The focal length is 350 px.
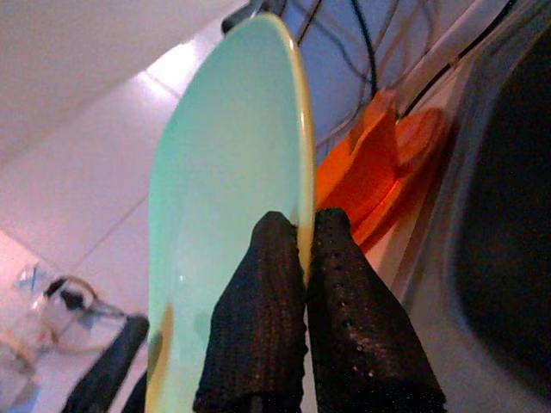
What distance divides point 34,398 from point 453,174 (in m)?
0.831

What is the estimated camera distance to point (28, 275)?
2.443 ft

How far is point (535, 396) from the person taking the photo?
109mm

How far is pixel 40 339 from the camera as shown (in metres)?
0.703

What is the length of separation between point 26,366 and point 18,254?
23.8 centimetres

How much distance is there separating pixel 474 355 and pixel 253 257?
11.5cm

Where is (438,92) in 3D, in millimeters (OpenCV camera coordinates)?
(196, -134, 411)

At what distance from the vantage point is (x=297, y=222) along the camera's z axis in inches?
3.30

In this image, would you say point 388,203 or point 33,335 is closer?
point 388,203

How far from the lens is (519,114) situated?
275mm

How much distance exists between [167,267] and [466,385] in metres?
0.175

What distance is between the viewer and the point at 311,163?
8.7 cm

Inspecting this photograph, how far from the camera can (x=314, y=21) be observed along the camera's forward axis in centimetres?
47.1

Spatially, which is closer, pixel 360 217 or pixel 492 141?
pixel 492 141

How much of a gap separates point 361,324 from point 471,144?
25.2 centimetres

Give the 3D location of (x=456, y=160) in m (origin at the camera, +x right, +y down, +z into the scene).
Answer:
(0.139, -0.033, 0.261)

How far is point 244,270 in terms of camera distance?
2.79 inches

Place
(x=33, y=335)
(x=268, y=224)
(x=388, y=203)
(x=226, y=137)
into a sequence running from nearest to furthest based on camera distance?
(x=268, y=224), (x=226, y=137), (x=388, y=203), (x=33, y=335)

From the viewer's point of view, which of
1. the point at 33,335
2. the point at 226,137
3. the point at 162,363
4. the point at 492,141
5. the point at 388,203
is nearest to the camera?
the point at 226,137

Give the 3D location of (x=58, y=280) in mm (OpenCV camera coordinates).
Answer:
(-462, 163, 728)

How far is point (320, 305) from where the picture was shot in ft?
0.222

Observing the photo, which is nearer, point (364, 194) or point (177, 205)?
point (177, 205)

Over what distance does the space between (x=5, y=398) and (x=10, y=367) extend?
5.3 centimetres
